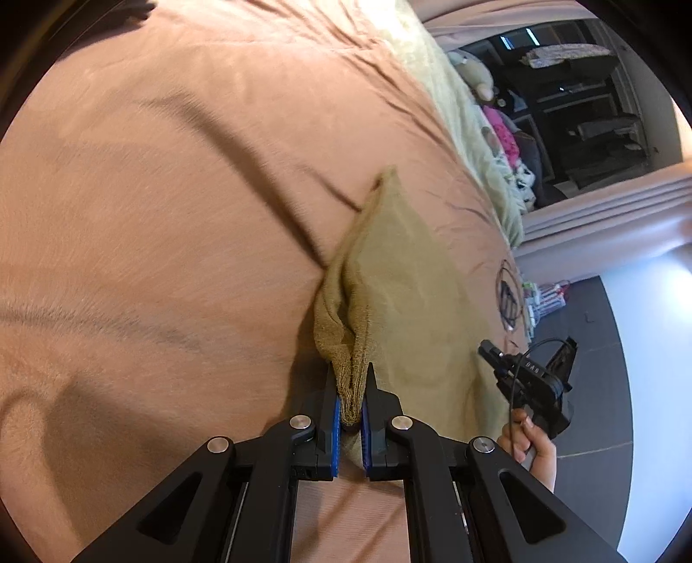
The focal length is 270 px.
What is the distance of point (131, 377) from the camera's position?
3.30 inches

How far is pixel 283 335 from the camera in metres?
0.15

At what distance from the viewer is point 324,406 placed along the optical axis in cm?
8.9

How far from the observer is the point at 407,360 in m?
0.23

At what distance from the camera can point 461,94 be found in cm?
75.0

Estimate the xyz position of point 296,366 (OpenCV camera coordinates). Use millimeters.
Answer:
(-29, 39, 154)

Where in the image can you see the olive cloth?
[402, 281]

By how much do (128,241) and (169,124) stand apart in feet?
0.27

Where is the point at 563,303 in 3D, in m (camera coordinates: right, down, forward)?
(1.619, 0.022, 1.512)

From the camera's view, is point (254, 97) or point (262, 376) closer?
point (262, 376)

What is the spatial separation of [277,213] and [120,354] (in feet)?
0.42

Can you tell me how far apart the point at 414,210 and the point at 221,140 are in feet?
0.87

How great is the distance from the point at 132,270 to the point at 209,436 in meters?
0.09

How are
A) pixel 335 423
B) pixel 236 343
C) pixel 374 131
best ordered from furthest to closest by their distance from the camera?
pixel 374 131 > pixel 236 343 > pixel 335 423

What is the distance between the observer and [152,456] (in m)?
0.08

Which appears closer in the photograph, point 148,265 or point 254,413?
point 148,265

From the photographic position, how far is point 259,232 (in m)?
0.15

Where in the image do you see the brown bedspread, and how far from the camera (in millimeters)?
(174,217), 113 millimeters

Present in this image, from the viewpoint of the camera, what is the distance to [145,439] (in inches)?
3.18
